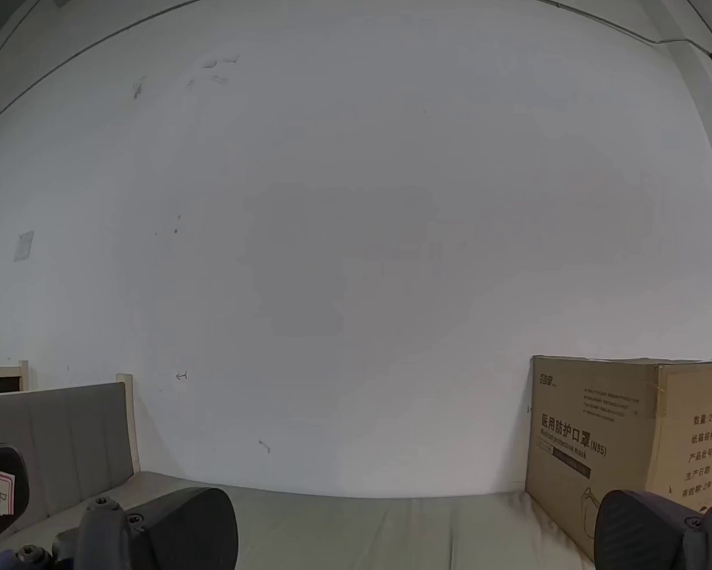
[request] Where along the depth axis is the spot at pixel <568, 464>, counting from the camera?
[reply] Its depth is about 26.2 in.
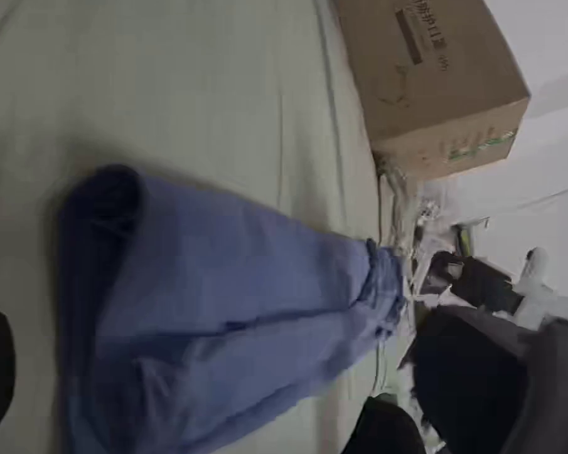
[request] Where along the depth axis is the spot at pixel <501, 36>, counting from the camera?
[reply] Its depth is about 32.6 in.
